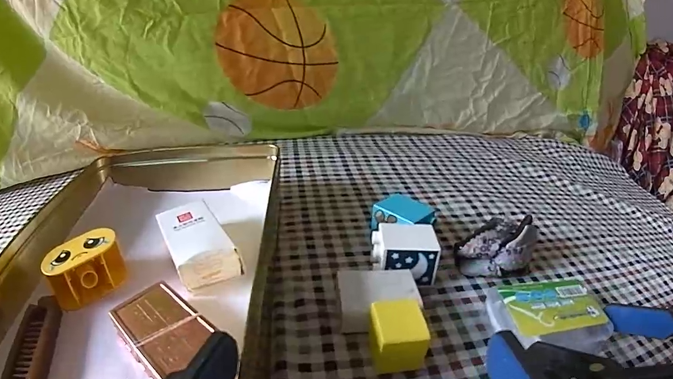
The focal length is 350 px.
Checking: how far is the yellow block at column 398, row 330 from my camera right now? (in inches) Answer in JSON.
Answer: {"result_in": 6.5}
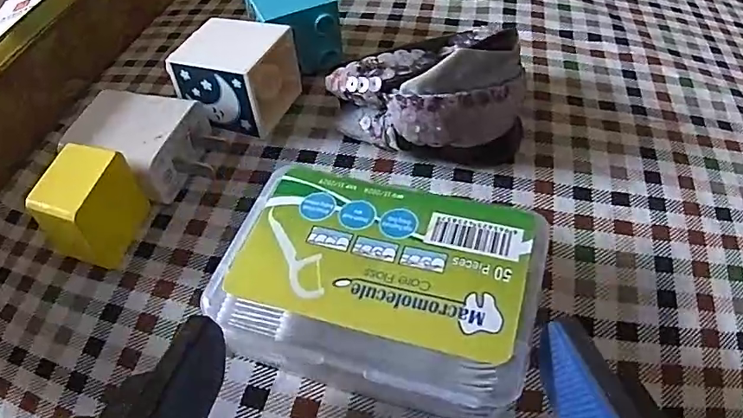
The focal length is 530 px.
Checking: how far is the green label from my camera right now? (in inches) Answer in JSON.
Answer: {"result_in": 4.8}
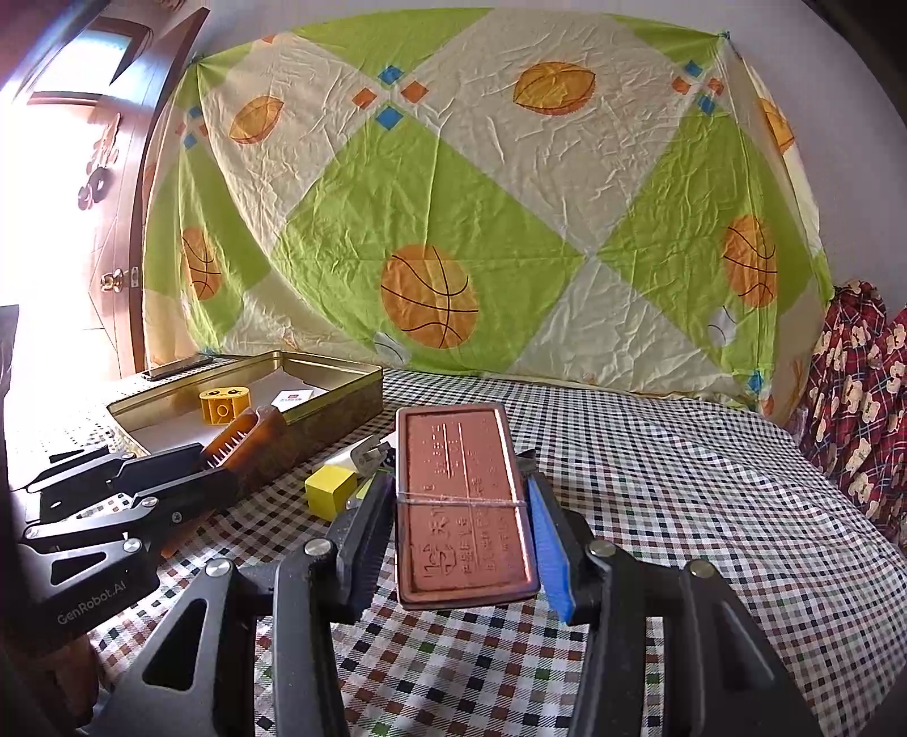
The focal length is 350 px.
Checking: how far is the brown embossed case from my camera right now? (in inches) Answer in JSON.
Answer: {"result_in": 3.9}
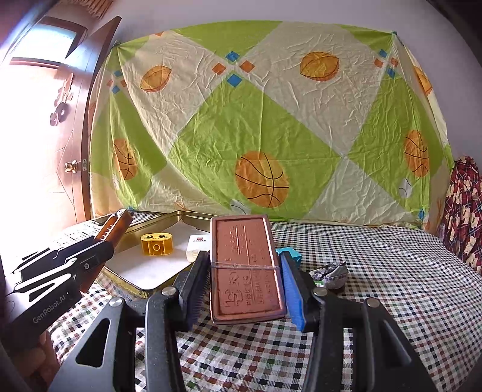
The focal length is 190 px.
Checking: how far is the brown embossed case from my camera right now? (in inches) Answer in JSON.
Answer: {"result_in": 3.8}
